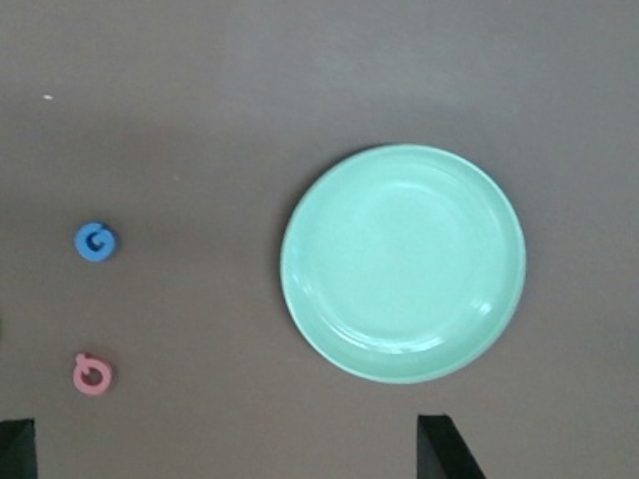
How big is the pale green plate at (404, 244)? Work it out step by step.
Real size ≈ 19.7 cm
Opposite edges: (317, 349), (488, 178)
Size in the image = sqrt((488 - 317)^2 + (349 - 178)^2) = 242 px
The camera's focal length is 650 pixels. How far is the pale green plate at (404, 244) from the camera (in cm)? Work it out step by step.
Depth = focal length * real size / size in the image = 650 * 19.7 / 242 = 52.9 cm
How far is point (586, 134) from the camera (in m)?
0.534
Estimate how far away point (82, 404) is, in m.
0.562
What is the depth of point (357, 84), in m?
0.526
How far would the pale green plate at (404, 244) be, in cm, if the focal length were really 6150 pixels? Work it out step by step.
Depth = focal length * real size / size in the image = 6150 * 19.7 / 242 = 500.6 cm
